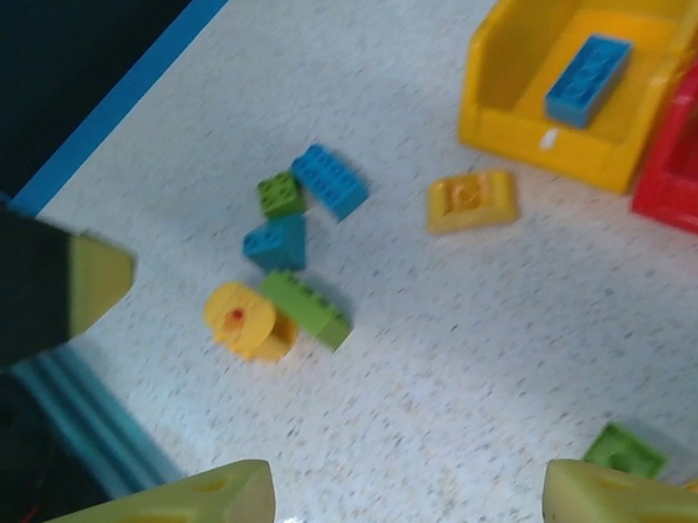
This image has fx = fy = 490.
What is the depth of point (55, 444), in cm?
37.1
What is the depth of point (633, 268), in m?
0.298
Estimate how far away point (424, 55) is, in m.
0.424
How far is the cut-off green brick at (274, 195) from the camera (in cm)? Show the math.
Physical span ≈ 3.2 cm
Edges: (260, 198), (299, 191)
Span in pixels = sqrt((299 - 260)^2 + (198 - 191)^2) = 40 px
Depth = focal length * physical span / span in pixels = 490 * 3.2 / 40 = 39.2 cm
